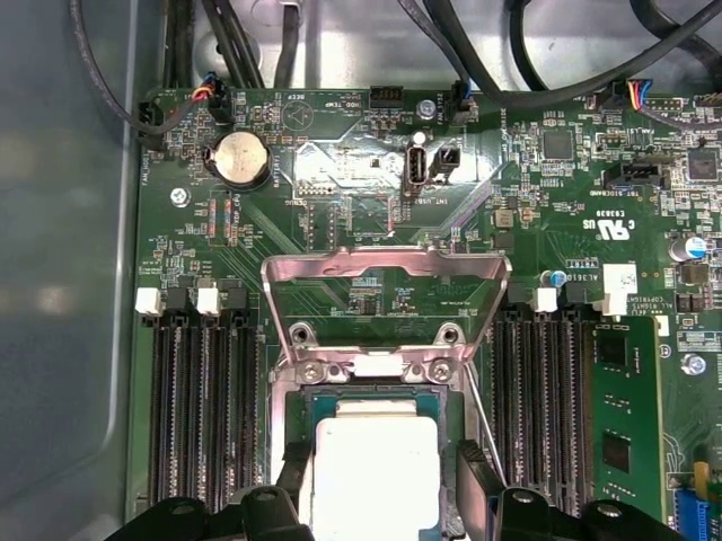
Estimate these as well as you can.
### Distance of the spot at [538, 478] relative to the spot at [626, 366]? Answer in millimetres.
51 millimetres.

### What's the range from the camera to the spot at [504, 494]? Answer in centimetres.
10.8 centimetres.

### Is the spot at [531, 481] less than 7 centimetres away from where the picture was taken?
No.

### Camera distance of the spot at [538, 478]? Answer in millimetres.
160 millimetres.

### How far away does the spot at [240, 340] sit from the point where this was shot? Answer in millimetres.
163 millimetres.

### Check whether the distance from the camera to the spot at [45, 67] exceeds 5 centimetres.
Yes.

